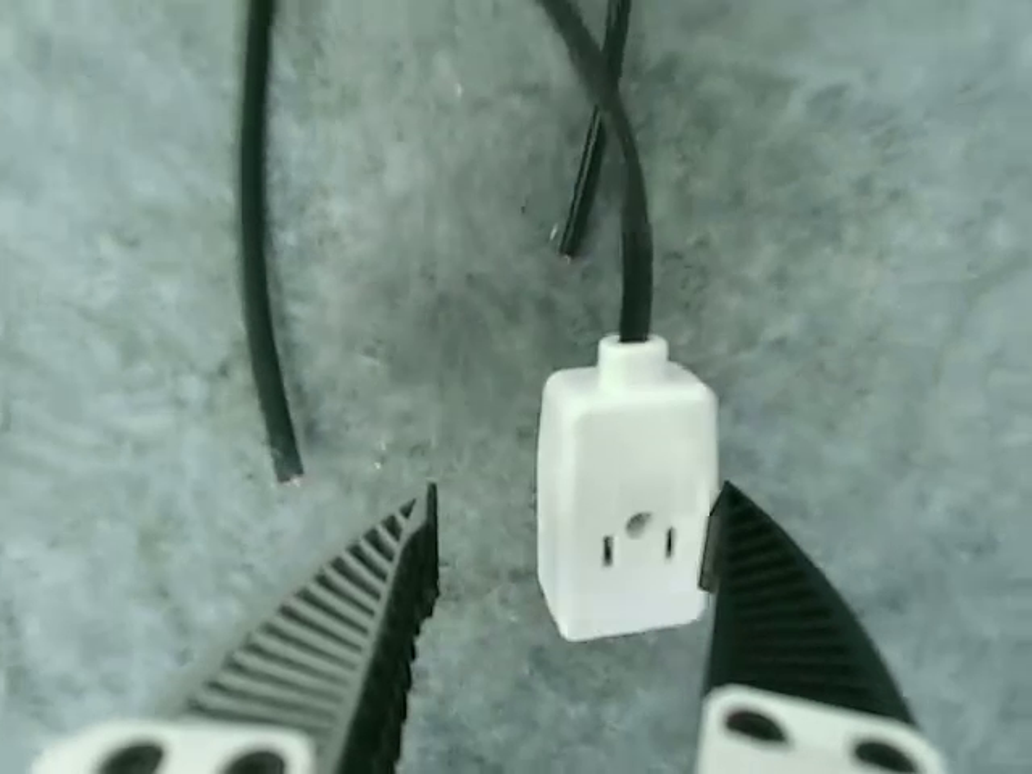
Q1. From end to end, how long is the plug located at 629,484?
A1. Approx. 0.052m.

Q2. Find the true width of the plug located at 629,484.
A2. Approx. 0.032m.

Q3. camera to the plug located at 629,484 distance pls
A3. Approx. 0.123m.

